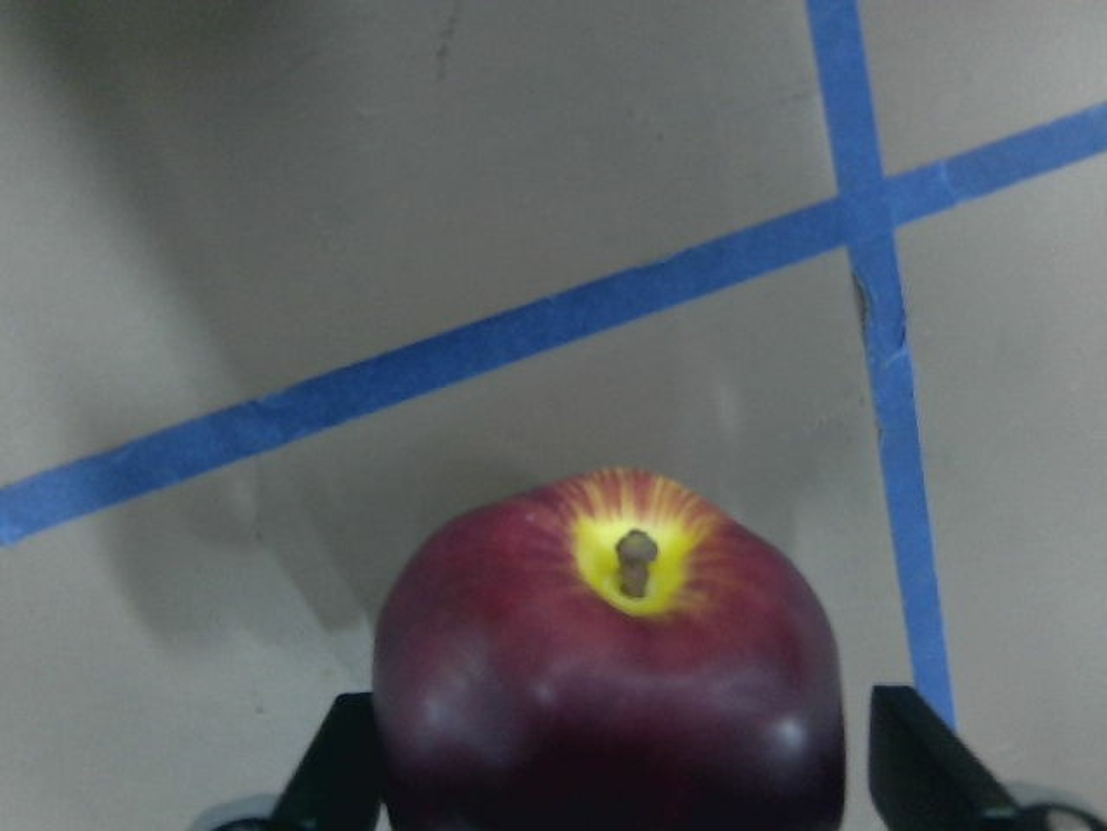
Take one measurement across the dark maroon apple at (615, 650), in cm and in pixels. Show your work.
True size ≈ 8.3 cm
Opposite edges: (374, 650), (836, 650)
Size in pixels = 836 − 374 = 462 px
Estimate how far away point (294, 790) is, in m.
0.11
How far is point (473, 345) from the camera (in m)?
0.15
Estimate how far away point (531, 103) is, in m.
0.14
